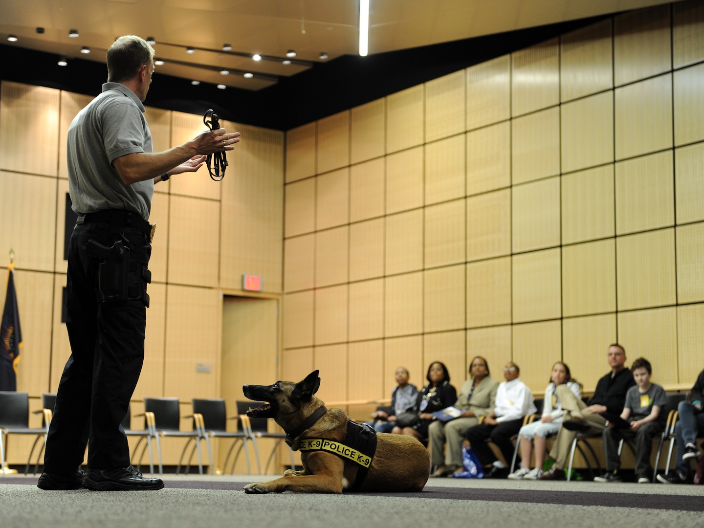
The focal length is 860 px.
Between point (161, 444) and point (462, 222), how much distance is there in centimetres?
500

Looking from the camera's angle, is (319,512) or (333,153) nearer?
(319,512)

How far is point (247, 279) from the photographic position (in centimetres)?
1287

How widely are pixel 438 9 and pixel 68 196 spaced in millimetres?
5751

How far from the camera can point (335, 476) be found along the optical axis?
3.60m

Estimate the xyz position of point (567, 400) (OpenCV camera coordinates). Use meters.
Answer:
(2.07, 1.31, 8.29)

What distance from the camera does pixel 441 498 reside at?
132 inches

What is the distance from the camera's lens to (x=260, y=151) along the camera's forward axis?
1331 centimetres

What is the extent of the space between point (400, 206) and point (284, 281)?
2.50 metres

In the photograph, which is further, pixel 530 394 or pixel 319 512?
pixel 530 394

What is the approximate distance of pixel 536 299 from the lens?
995 cm

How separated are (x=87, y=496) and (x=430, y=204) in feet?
29.6

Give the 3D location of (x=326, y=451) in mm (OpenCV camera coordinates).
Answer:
(-109, 797, 3663)

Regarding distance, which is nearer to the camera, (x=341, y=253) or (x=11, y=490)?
(x=11, y=490)

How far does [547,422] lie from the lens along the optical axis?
8.38 metres

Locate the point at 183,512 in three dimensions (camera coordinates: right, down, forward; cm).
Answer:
(-42, 62, 216)

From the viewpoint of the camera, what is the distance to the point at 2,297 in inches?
429

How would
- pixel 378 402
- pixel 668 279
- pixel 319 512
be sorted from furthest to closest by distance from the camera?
1. pixel 378 402
2. pixel 668 279
3. pixel 319 512

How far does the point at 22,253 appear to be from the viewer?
11.1m

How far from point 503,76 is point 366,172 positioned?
2532mm

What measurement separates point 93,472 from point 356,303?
920cm

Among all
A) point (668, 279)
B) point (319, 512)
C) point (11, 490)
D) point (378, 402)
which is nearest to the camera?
point (319, 512)

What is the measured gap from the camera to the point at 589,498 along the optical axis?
11.8 feet
